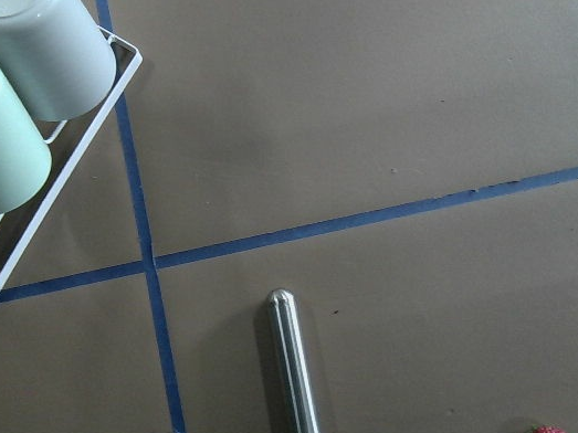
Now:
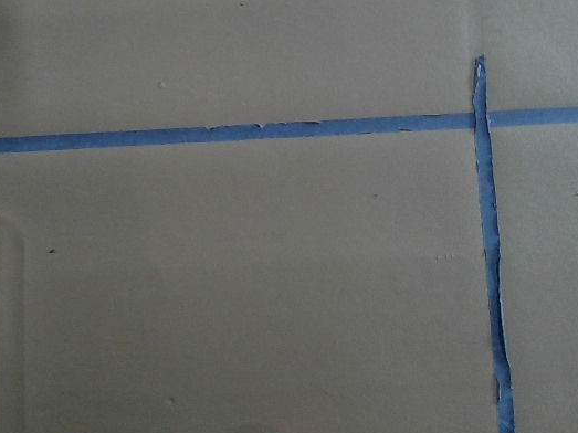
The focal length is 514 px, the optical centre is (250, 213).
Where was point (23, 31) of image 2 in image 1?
[279, 146]
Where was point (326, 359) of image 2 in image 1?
[561, 359]
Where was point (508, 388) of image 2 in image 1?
out of view
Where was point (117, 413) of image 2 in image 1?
[412, 428]
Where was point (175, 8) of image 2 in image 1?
[391, 111]
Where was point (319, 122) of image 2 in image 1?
[519, 181]
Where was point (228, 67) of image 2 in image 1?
[441, 150]
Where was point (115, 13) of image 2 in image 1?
[347, 122]
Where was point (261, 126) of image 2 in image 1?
[476, 190]
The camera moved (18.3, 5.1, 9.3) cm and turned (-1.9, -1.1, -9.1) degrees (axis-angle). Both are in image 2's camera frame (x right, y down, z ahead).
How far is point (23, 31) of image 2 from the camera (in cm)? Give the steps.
In image 1: (279, 146)
Lens distortion: small
Corrected for the turn = (279, 146) rotated by (1.9, 1.1, 9.1) degrees = (301, 135)
Parallax in x = 301 − 23 = 278 px
Pixels from centre = 301 − 250 = 51 px
Depth = (focal length × move right − pixels from centre × move ahead) ÷ parallax = (514 × 18.3 − 51 × 9.3) ÷ 278 = (9406.2 − 474.3) ÷ 278 = 8931.9 ÷ 278 = 32.1 cm
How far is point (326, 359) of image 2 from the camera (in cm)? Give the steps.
In image 1: (561, 359)
Lens distortion: small
Corrected for the turn = (561, 359) rotated by (1.9, 1.1, 9.1) degrees = (545, 390)
Parallax in x = 545 − 326 = 219 px
Pixels from centre = 545 − 250 = 295 px
Depth = (focal length × move right − pixels from centre × move ahead) ÷ parallax = (514 × 18.3 − 295 × 9.3) ÷ 219 = (9406.2 − 2743.5) ÷ 219 = 6662.7 ÷ 219 = 30.4 cm
